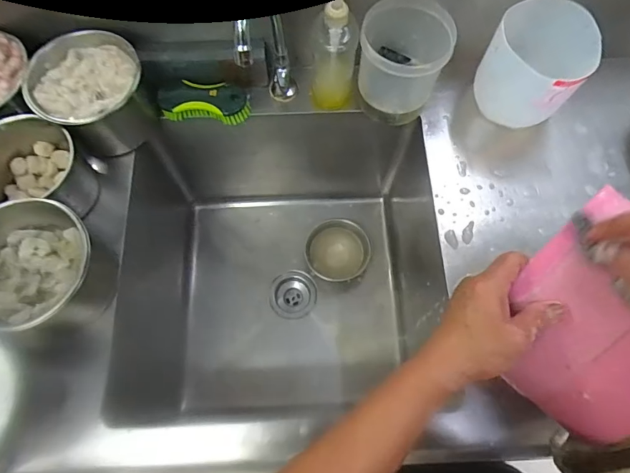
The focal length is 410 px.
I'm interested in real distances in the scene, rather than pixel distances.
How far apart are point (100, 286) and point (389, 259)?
25.70 inches

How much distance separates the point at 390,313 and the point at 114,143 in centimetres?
67.0

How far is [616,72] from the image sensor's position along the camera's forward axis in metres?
0.807

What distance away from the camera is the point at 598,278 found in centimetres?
37.9

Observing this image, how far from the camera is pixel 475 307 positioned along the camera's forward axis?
37.7 cm

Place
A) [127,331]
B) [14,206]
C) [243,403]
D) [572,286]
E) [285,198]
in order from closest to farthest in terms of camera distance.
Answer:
[572,286]
[14,206]
[127,331]
[243,403]
[285,198]

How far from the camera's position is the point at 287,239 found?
3.582 ft

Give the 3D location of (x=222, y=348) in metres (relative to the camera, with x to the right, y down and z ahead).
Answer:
(-0.210, 0.254, 0.930)

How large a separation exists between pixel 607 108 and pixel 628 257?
57.5 cm

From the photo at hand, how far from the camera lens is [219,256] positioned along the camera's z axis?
1.031m

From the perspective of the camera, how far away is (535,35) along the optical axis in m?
0.652

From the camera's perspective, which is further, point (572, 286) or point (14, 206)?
point (14, 206)

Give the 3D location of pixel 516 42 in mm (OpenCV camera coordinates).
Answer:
(323, -310, 657)

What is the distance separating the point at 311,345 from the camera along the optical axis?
3.163 feet

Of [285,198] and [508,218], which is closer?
[508,218]

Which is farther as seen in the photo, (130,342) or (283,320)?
(283,320)

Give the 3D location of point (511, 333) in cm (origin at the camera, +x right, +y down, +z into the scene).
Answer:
(17.3, 8.5, 36.2)

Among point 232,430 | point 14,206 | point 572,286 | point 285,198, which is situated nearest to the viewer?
point 572,286

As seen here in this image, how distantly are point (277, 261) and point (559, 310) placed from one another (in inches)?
29.85

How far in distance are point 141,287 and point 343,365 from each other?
47.5 cm

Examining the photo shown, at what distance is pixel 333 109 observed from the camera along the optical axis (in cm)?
76.1

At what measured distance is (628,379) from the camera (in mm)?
380

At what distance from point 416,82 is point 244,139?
0.438 m
